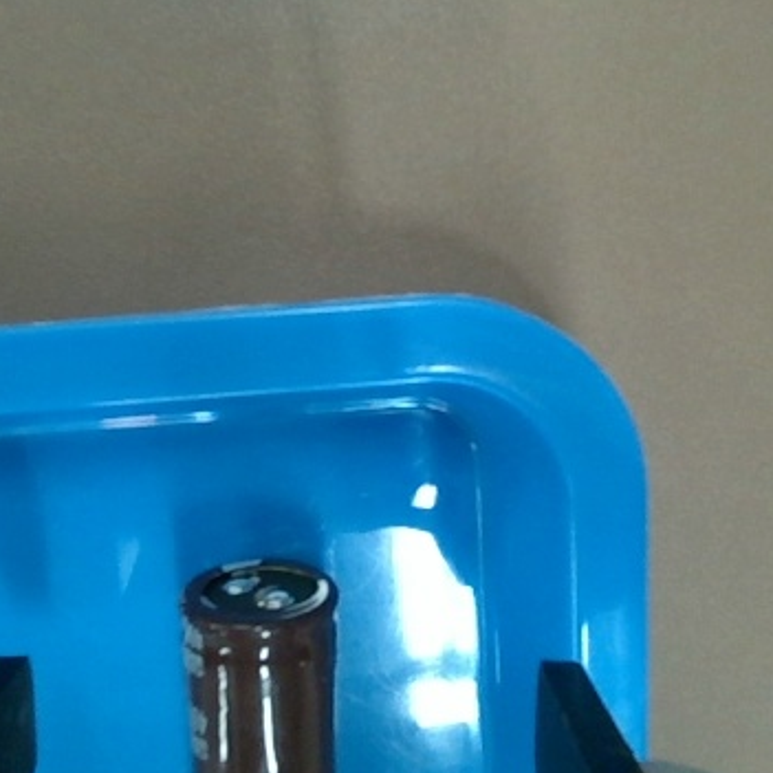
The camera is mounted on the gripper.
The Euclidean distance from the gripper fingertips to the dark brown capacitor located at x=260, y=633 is 0.024 metres.
